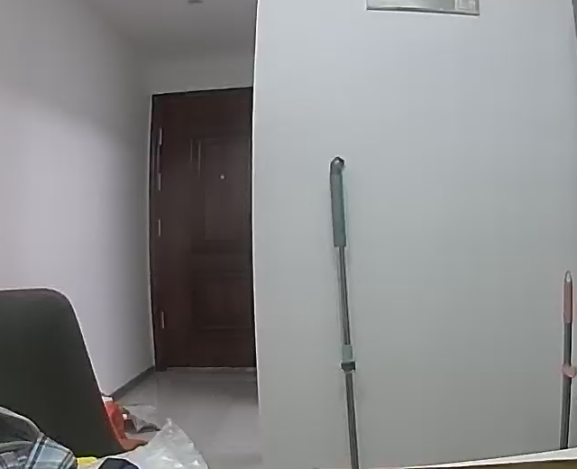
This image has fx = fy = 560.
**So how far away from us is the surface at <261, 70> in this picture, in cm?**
Seen from the camera, the surface at <261, 70> lies at a depth of 153 centimeters.

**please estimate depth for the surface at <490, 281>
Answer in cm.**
The range from the camera to the surface at <490, 281> is 144 centimeters.

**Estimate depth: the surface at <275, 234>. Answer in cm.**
The camera is separated from the surface at <275, 234> by 150 centimeters.

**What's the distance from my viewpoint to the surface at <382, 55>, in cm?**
The surface at <382, 55> sits 150 centimeters from the camera.

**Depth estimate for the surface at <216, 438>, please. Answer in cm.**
The z-distance from the camera to the surface at <216, 438> is 270 centimeters.

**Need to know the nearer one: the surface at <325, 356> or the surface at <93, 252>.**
Of the surface at <93, 252> and the surface at <325, 356>, the one nearer the lens is the surface at <325, 356>.

